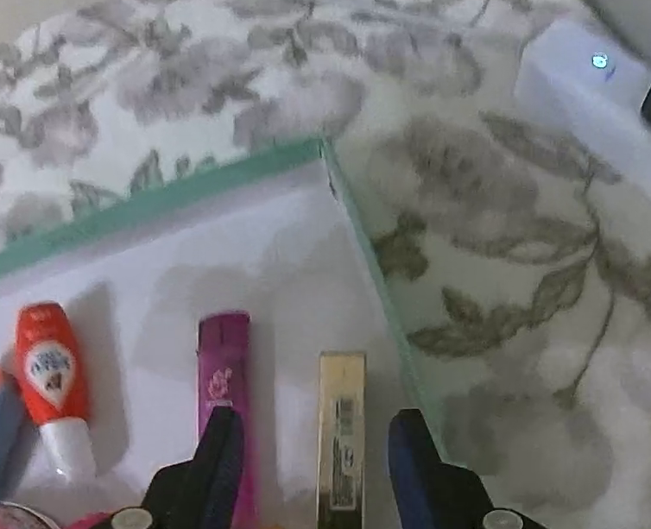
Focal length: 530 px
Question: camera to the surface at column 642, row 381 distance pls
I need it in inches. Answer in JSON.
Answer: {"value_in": 7.0}

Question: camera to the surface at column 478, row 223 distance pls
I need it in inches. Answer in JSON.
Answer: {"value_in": 8.6}

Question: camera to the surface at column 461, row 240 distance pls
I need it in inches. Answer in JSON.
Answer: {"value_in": 8.5}

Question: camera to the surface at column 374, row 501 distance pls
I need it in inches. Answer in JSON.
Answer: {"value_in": 6.7}

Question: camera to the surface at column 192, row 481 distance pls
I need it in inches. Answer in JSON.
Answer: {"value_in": 3.6}

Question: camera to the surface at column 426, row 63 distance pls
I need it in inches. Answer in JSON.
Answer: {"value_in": 10.4}

